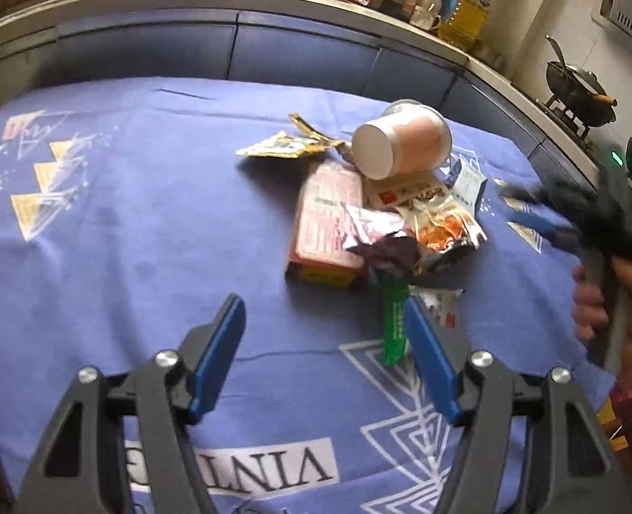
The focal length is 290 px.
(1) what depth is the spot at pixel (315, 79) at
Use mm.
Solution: Looks like 617 mm.
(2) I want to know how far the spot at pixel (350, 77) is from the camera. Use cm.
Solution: It's 65 cm away.
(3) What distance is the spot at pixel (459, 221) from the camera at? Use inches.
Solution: Somewhere near 8 in.
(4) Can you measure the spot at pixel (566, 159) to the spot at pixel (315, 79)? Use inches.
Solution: Close to 29 in.
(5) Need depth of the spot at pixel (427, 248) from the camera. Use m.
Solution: 0.20 m or so.
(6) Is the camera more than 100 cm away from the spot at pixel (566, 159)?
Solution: no
